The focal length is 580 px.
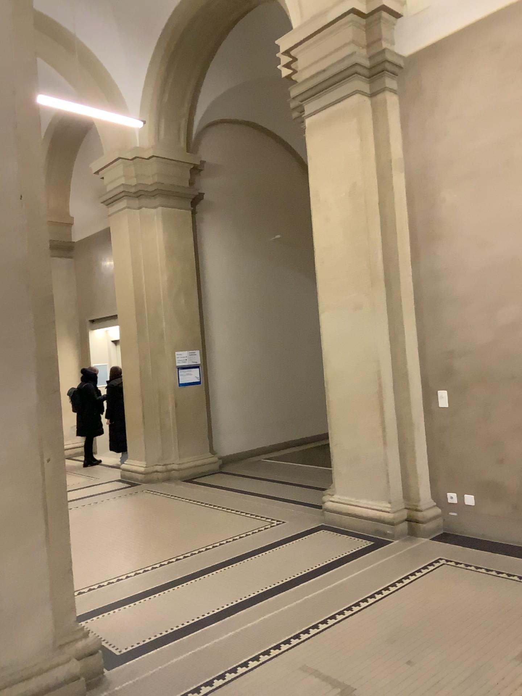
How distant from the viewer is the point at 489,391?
4.70m

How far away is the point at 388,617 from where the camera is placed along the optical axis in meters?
3.48

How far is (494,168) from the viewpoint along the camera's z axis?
182 inches

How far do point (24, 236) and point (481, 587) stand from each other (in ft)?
11.6

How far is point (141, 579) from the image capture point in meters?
4.38

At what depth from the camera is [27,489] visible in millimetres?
2867

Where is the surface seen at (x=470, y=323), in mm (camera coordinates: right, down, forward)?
(1752, -140, 4809)

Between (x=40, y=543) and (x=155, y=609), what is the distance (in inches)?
49.9

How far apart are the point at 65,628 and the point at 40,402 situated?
1.18 metres

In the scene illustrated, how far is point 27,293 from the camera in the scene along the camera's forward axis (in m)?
2.94

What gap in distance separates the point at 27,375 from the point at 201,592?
211 cm

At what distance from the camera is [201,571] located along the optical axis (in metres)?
4.47

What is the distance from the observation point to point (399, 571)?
4164mm

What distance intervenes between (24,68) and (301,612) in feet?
11.7

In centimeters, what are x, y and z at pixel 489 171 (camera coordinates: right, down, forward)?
(185, -137, 467)

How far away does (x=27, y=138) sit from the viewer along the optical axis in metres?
3.07

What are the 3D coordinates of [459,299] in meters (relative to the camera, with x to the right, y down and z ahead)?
(1.68, -0.35, 4.87)
